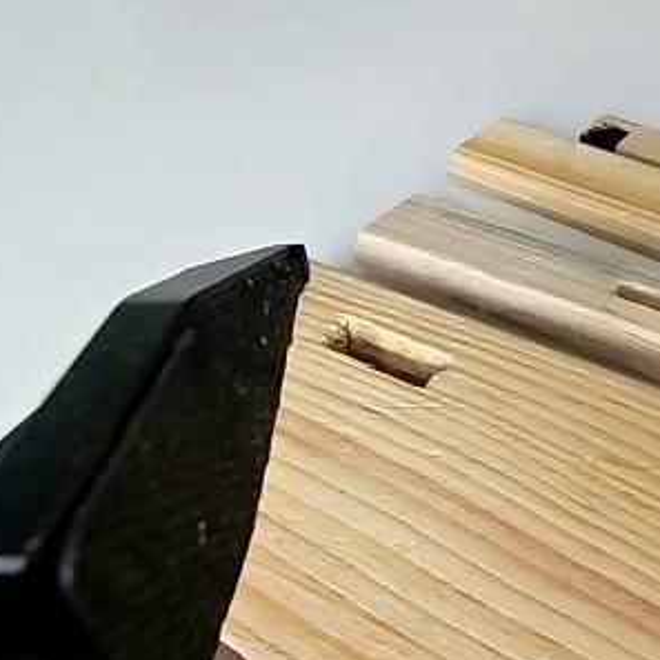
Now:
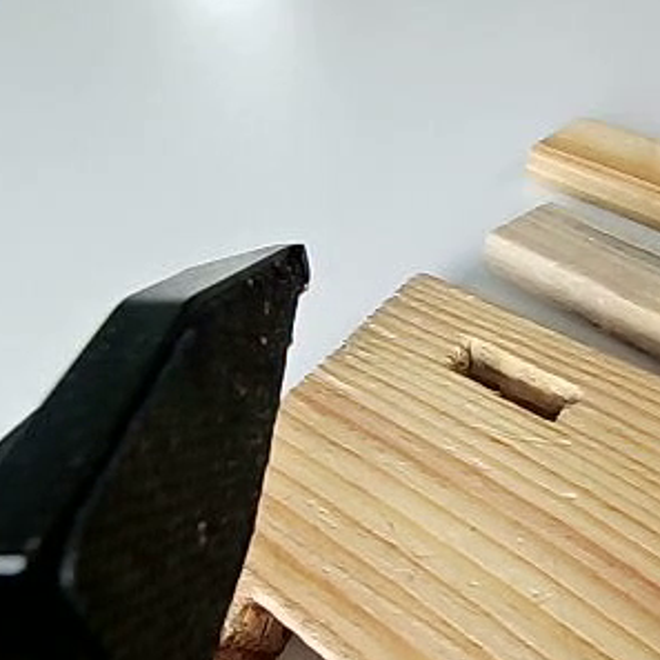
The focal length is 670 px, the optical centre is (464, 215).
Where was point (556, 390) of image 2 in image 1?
[429, 359]
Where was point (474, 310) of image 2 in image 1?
[351, 289]
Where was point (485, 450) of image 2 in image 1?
[357, 419]
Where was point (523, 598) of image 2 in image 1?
[385, 549]
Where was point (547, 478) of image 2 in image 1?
[414, 440]
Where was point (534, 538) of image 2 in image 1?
[398, 495]
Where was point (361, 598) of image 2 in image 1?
hidden
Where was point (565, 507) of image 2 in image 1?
[429, 464]
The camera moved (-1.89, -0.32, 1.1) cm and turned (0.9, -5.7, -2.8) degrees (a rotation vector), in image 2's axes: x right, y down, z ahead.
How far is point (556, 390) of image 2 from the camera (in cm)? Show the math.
Match in image 1: (429, 359)
Lens distortion: small
Corrected for the turn = (429, 359) rotated by (-0.9, 5.7, 2.8) degrees = (488, 370)
Parallax in x = 488 - 556 = -68 px
Pixels from centre = 488 - 464 = 24 px
Depth = (focal length * move right - pixels from centre * move ahead) / parallax = (670 * (-1.89) - 24 * 1.1) / (-68) = (-1266.3 - 26.4) / (-68) = -1292.7 / (-68) = 19.0 cm
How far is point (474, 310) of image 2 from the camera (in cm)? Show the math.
Match in image 1: (351, 289)
Lens distortion: small
Corrected for the turn = (351, 289) rotated by (-0.9, 5.7, 2.8) degrees = (415, 295)
Parallax in x = 415 - 474 = -59 px
Pixels from centre = 415 - 464 = -49 px
Depth = (focal length * move right - pixels from centre * move ahead) / parallax = (670 * (-1.89) - (-49) * 1.1) / (-59) = (-1266.3 - (-53.9)) / (-59) = -1212.4 / (-59) = 20.5 cm
